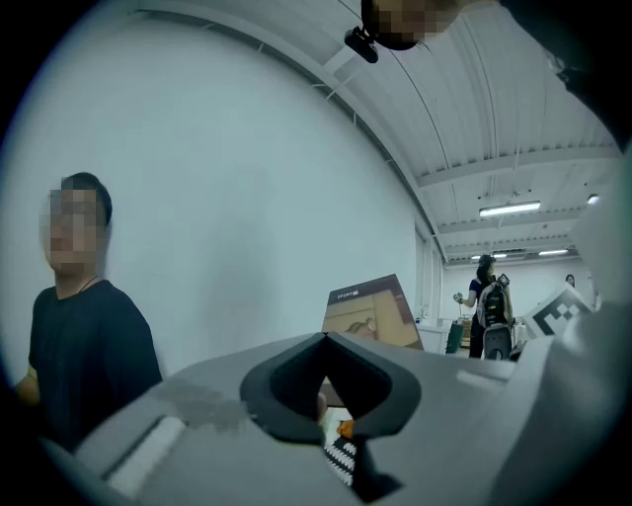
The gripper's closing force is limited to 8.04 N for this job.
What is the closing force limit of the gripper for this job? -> 8.04 N
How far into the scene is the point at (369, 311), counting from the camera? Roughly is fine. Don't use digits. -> Two hundred fifty-eight millimetres.
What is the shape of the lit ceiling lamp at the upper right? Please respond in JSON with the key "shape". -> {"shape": "long and narrow bar"}
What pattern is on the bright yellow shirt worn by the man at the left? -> His shirt is dark, not bright yellow.
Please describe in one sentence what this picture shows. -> A fisheye view from a gripper-mounted camera shows a bright indoor space with a pale wall, a man in a dark shirt at the left, a brown picture-bearing item beyond the gripper, and other people in the background.
